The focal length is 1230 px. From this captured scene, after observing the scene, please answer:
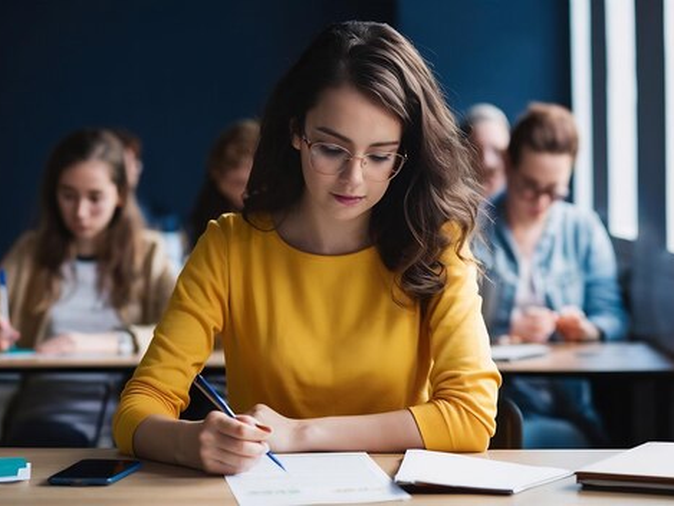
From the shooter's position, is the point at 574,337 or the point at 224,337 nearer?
the point at 224,337

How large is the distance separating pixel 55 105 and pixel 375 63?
23.3 ft

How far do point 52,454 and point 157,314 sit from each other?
2.04 m

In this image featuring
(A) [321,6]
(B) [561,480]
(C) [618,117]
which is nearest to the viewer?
(B) [561,480]

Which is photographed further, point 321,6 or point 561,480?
point 321,6

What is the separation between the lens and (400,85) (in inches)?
83.8

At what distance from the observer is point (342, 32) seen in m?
2.18

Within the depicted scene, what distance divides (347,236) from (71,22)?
6996mm

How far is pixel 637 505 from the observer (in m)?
1.69

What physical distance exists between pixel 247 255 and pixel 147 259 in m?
1.84

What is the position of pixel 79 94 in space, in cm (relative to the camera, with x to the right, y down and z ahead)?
(-185, -114, 887)

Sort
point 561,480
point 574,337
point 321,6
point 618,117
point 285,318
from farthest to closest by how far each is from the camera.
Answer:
1. point 321,6
2. point 618,117
3. point 574,337
4. point 285,318
5. point 561,480

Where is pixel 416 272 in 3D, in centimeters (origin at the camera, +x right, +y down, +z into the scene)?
(14, 4, 223)

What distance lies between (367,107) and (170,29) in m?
7.02

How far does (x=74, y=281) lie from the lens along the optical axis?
4039 millimetres

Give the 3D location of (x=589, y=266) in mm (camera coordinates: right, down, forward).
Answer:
(878, 47, 4266)

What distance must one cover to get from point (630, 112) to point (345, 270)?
3.17 metres

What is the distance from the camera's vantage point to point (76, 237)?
4.05 metres

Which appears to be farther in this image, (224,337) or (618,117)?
(618,117)

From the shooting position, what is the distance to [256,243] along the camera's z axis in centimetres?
230

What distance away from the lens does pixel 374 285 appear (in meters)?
2.28

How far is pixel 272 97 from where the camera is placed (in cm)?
228

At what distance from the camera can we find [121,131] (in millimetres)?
6772
